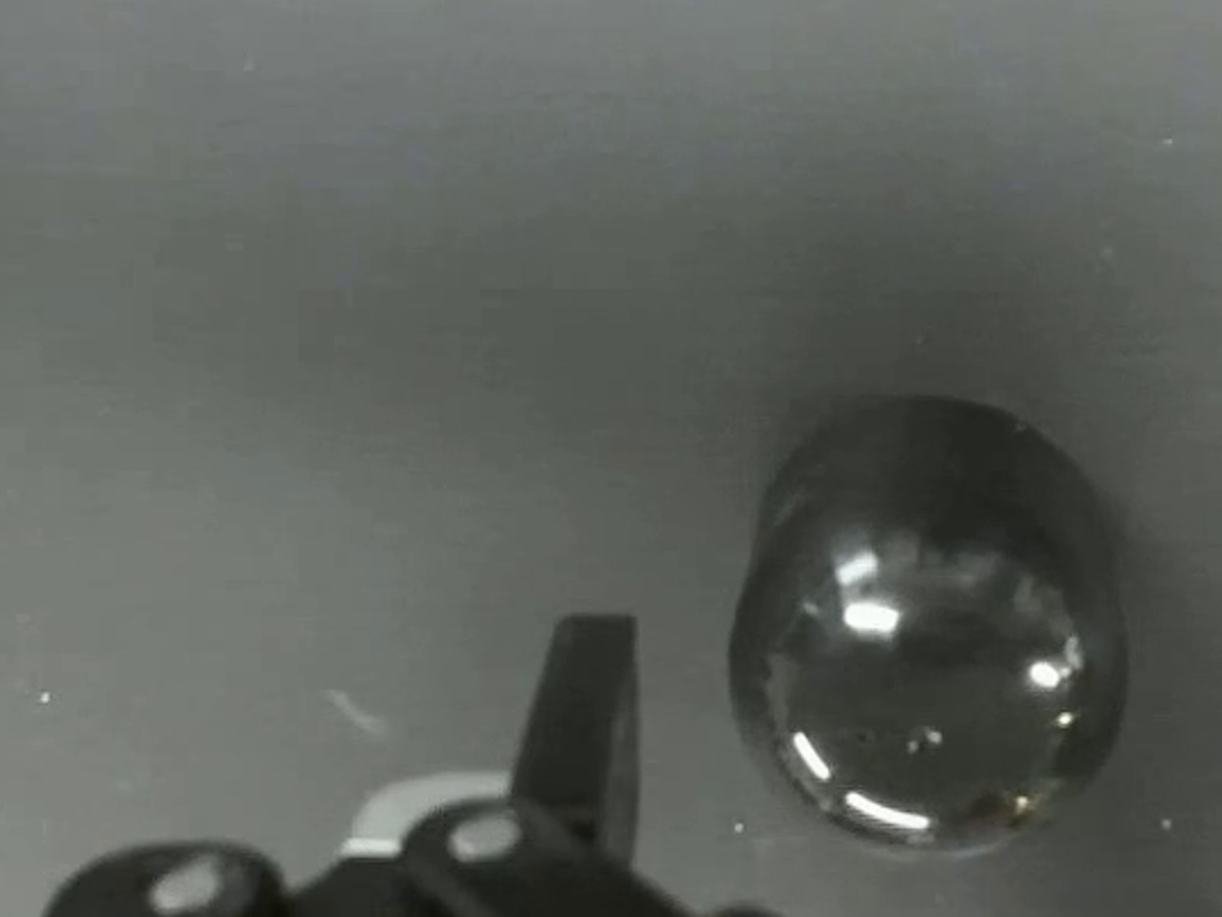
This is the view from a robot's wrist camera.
Question: How far should the jaws open to grab the lid in cm? Round it.
Answer: approx. 5 centimetres

